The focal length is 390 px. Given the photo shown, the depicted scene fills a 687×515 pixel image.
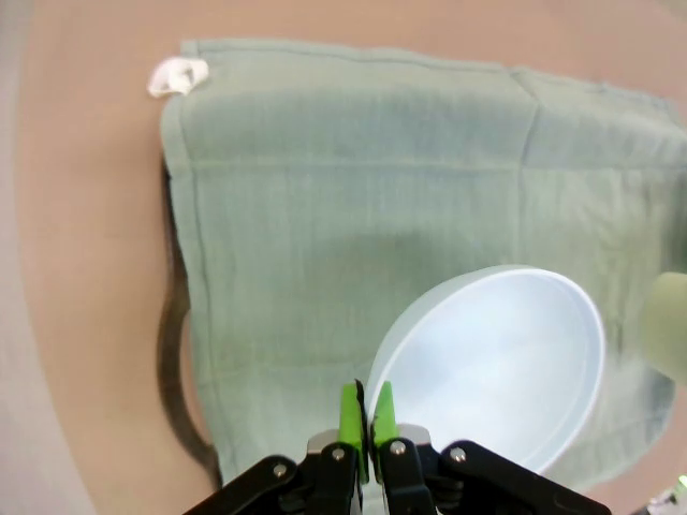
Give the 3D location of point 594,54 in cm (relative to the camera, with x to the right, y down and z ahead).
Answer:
(21.6, -17.9, 24.3)

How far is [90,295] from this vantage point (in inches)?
7.10

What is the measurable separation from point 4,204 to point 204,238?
12.1 centimetres

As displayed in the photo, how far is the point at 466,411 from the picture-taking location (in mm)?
167

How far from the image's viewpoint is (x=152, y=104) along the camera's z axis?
17.2cm

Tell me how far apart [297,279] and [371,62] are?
5.01 inches

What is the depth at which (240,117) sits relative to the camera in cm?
18.1

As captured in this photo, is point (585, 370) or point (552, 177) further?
point (552, 177)

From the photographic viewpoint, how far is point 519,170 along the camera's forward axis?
21.8 cm

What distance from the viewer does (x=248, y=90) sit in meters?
0.181

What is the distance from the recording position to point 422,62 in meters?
0.206

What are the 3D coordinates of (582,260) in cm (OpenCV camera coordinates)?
(17.8, -0.4, 24.5)

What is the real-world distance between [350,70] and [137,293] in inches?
6.51

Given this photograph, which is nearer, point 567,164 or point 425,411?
point 425,411

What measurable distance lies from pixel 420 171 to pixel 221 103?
11.0 centimetres

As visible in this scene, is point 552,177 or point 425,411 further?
point 552,177

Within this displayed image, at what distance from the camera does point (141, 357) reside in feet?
0.638

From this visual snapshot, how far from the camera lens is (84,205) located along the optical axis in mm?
171

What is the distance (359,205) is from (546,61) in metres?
0.188

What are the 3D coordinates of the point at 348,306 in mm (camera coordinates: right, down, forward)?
(6, 22, 207)

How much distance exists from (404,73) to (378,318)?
0.139 m
